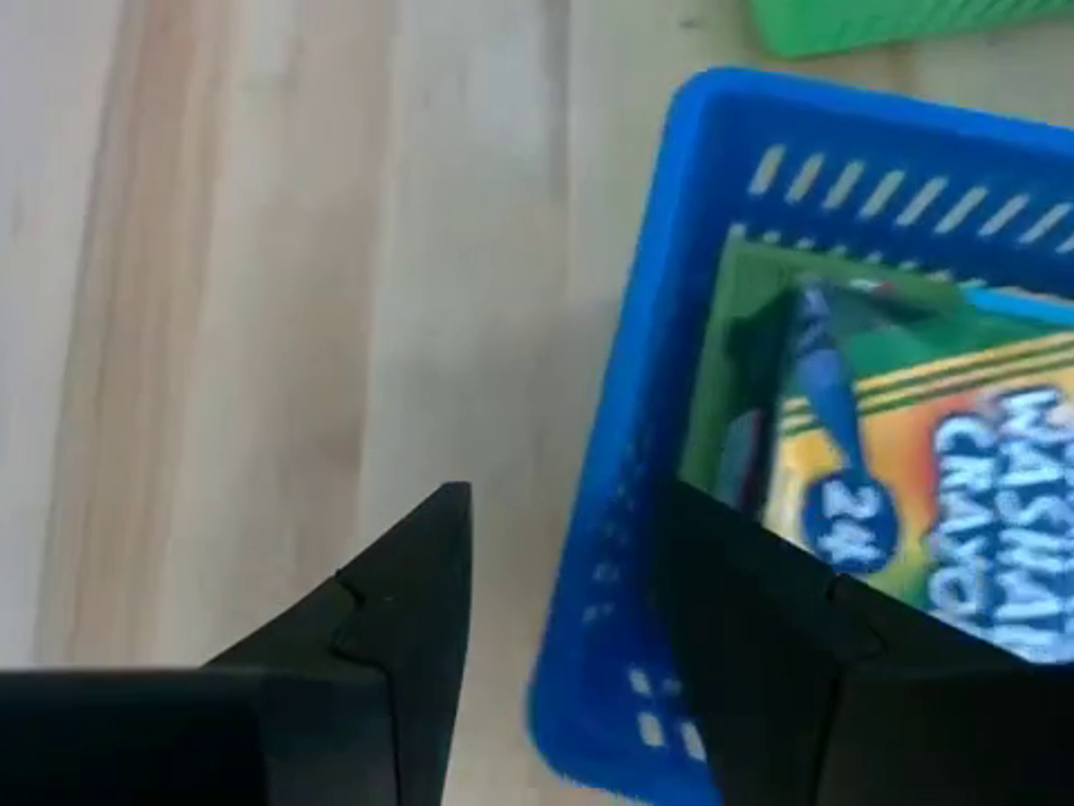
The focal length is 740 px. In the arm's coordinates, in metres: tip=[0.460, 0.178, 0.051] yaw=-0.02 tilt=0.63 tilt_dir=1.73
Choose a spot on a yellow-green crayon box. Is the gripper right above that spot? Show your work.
Yellow-green crayon box: at (1003, 471)
Where the gripper would land: (576, 523)
Error right in the image ≈ 0.065 m
Error up in the image ≈ 0.008 m
Image right, in the arm's axes = (cos(yaw), sin(yaw)) = (cos(-0.02), sin(-0.02)) = (1.000, -0.020)
Image up, in the arm's axes = (-sin(yaw), cos(yaw)) = (0.020, 1.000)
Move = error right × image right + error up × image up = 0.065 × (1.000, -0.020) + 0.008 × (0.020, 1.000) = (0.065, 0.007) m
New position = tip + move = (0.460, 0.178) + (0.065, 0.007) = (0.525, 0.185) m
Length of the move = √(0.065² + 0.007²) = 0.065 m
Lined up (within 0.02 m)? 0.065 ≥ 0.02, so no
